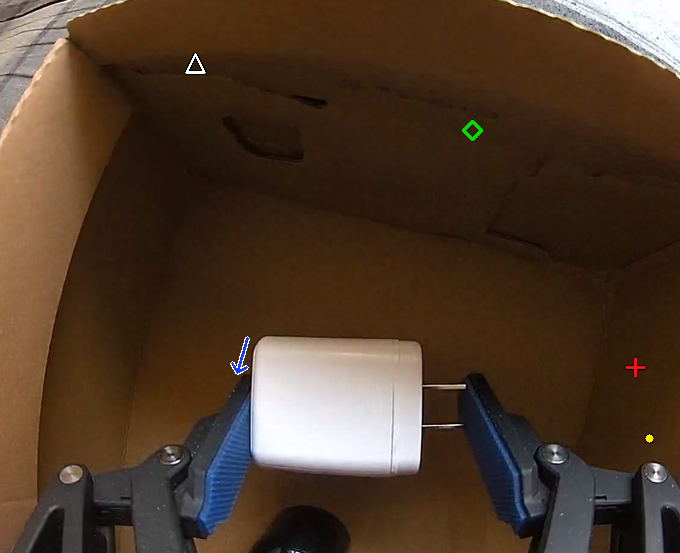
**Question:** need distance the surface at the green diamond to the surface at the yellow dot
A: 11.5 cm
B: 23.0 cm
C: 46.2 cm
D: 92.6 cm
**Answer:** A: 11.5 cm

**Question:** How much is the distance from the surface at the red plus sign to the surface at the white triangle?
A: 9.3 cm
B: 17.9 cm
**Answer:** B: 17.9 cm

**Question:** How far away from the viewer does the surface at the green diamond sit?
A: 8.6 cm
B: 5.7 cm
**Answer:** A: 8.6 cm

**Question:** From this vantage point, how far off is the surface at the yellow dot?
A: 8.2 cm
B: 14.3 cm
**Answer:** A: 8.2 cm

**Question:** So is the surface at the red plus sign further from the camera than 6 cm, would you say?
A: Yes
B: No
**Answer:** A: Yes

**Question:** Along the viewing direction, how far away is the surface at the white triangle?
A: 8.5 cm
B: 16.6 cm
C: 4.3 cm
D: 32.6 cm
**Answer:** A: 8.5 cm

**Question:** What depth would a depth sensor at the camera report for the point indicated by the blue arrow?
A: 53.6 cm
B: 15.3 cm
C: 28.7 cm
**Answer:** B: 15.3 cm

